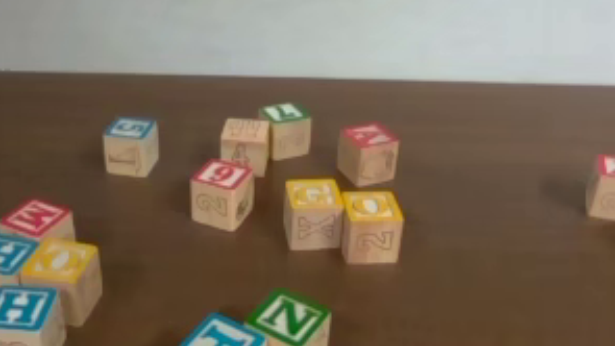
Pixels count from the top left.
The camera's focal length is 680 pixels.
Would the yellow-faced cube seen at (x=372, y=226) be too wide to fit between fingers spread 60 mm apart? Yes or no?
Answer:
no
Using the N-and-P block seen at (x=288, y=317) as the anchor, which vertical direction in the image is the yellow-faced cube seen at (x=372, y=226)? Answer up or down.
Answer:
up
